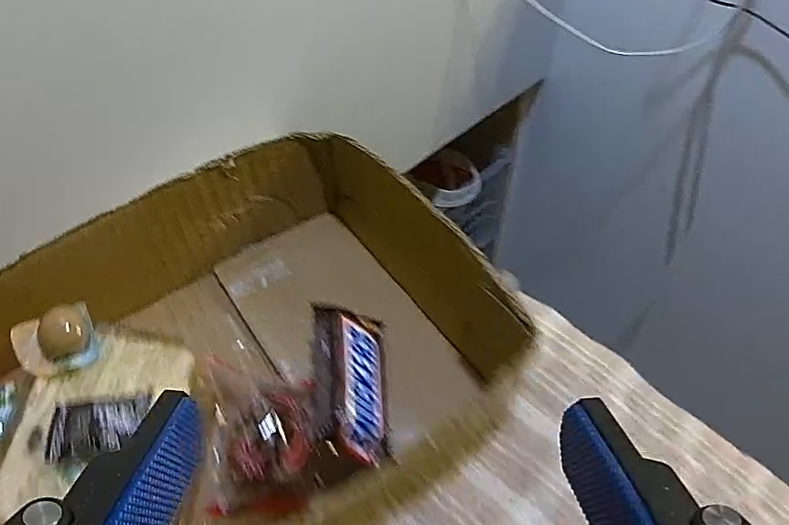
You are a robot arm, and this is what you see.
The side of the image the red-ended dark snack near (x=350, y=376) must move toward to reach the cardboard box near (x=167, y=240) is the left.
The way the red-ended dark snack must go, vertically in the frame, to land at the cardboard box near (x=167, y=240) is up.
